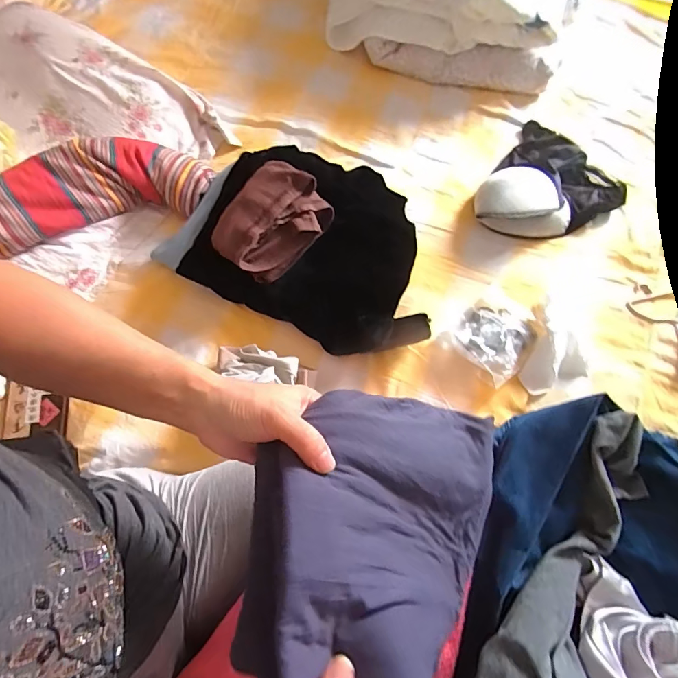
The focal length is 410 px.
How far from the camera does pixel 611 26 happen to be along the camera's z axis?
810 mm

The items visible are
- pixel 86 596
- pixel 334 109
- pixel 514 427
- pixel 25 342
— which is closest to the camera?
pixel 86 596

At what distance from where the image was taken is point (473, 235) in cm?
66.4

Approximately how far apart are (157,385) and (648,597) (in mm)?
548

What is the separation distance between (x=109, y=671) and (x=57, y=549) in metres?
0.105

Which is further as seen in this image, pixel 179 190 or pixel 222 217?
pixel 179 190

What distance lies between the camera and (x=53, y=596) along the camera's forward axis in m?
0.216

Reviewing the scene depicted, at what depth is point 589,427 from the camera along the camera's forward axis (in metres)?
0.468

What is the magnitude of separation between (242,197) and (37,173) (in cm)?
28.4

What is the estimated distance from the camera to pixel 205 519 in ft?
1.392

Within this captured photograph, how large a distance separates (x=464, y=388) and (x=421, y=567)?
287 mm

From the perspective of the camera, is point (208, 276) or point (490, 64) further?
point (490, 64)

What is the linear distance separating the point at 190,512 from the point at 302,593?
0.721 feet

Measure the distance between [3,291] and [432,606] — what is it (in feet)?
1.287

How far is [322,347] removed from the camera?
0.583m

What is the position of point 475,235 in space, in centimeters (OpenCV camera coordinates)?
(22.1, -16.9, 66.4)

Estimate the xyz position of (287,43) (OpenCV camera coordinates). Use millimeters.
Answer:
(-98, -568, 785)

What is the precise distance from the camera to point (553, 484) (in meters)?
0.462

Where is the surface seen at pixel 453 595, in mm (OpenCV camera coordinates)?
(95, 214, 341)

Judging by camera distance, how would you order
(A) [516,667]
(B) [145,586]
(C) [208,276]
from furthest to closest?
(C) [208,276] → (A) [516,667] → (B) [145,586]

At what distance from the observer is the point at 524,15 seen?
0.659 meters

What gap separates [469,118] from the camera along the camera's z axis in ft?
2.495

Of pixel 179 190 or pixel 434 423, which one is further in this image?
pixel 179 190
